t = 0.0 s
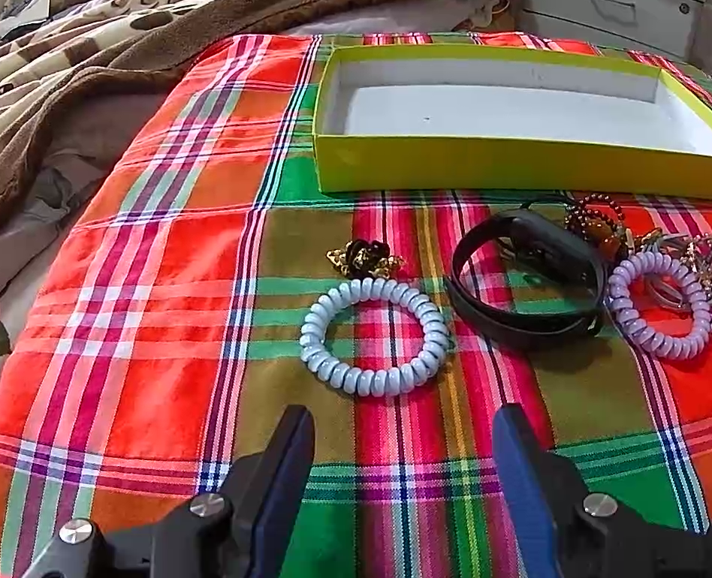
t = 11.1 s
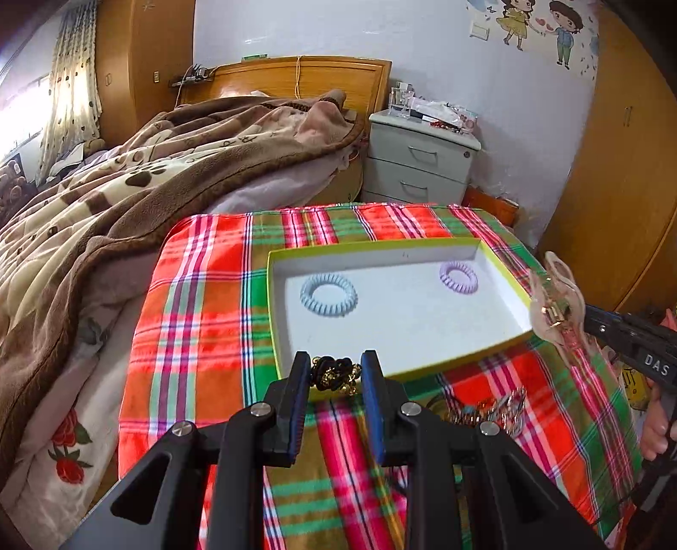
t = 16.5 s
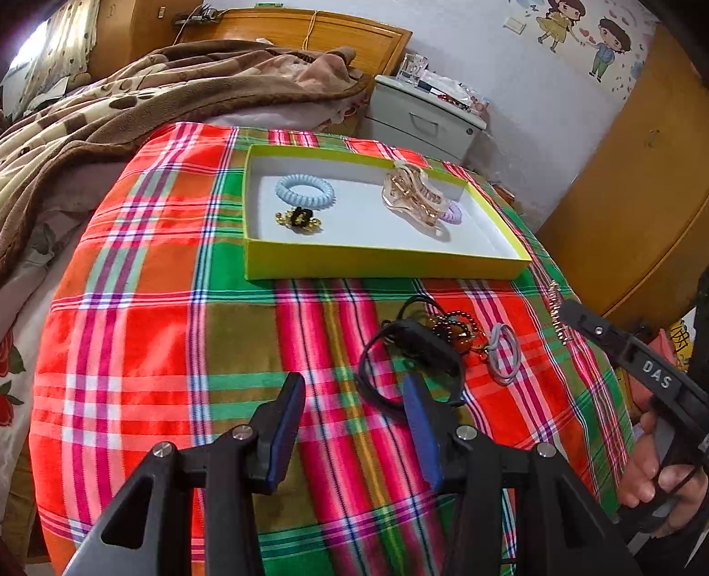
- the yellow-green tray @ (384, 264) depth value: 0.20 metres
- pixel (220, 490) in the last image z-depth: 0.05 metres
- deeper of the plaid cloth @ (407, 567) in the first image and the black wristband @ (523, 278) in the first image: the black wristband
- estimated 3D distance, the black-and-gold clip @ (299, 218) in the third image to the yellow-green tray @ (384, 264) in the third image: 0.07 metres
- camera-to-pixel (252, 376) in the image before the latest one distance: 0.20 metres
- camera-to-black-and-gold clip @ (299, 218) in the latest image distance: 0.21 metres
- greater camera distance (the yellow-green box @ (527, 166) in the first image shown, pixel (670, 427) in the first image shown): the yellow-green box @ (527, 166) in the first image shown
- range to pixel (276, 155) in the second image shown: 0.58 metres
